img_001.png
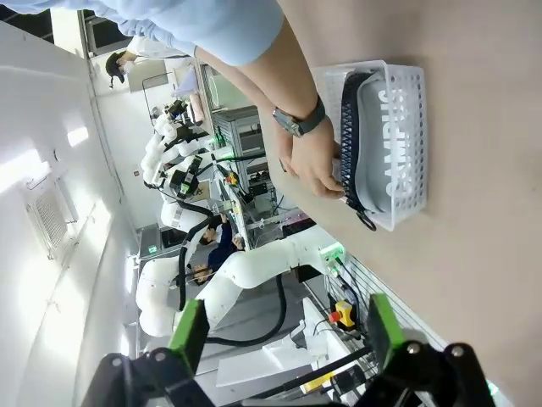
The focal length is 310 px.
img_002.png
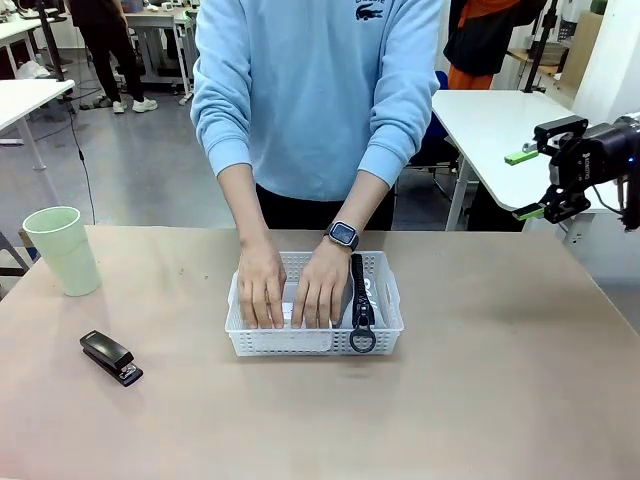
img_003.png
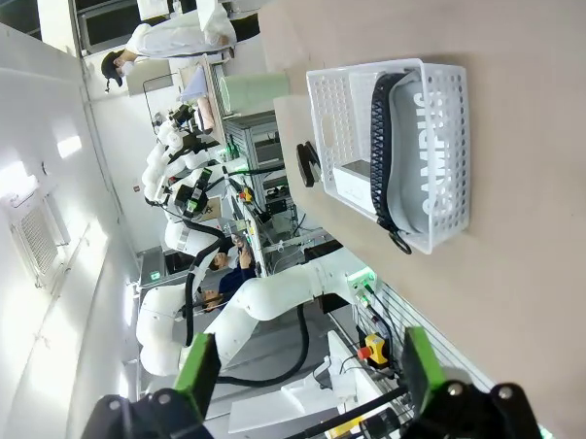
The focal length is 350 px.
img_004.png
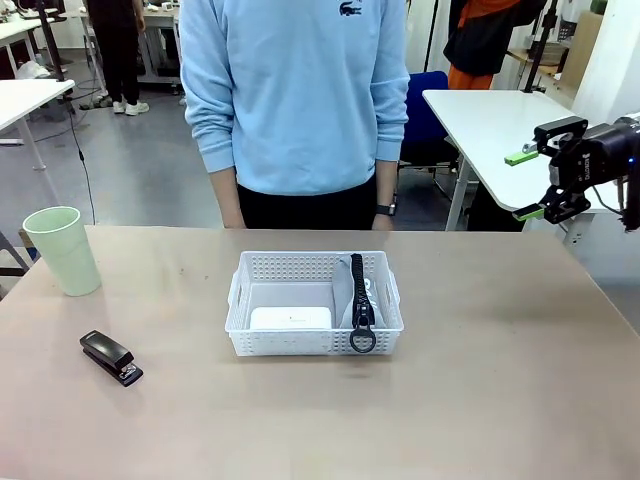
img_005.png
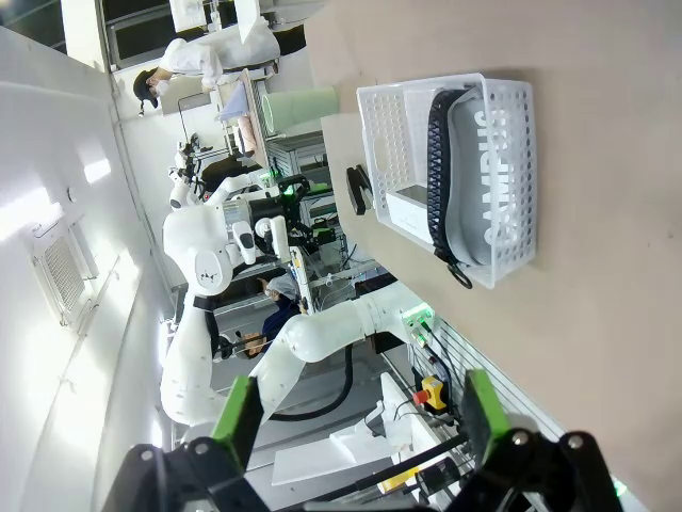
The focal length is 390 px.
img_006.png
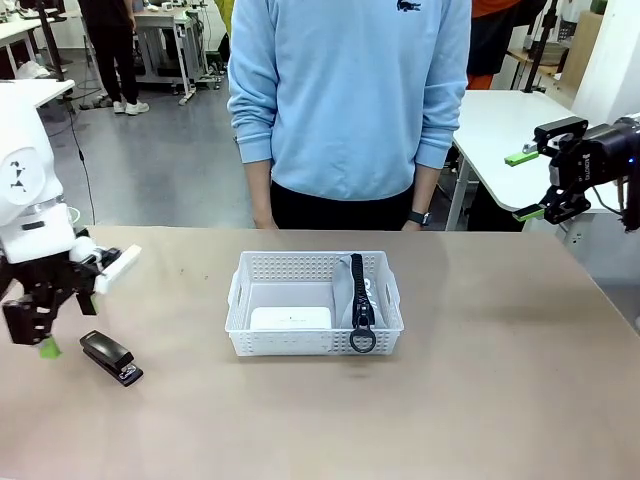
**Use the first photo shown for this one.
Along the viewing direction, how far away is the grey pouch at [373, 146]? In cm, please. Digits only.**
38

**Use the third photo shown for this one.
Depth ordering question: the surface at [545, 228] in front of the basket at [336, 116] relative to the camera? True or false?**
True

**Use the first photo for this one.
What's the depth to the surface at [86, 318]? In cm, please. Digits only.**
262

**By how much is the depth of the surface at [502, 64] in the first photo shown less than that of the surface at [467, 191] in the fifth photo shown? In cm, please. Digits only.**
17

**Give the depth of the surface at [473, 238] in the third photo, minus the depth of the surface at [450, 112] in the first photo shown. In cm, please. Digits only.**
9

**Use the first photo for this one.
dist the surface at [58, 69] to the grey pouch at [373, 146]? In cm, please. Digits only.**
438

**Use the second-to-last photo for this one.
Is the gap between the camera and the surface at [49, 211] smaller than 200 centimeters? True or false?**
False

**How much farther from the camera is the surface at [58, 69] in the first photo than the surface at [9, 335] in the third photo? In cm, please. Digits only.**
144

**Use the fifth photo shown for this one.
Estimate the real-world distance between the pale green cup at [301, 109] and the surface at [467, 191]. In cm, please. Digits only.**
52

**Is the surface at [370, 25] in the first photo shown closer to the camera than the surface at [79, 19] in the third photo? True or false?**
True

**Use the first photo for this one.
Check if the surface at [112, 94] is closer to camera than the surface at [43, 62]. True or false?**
False

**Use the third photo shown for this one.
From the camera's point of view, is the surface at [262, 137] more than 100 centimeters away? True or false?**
True

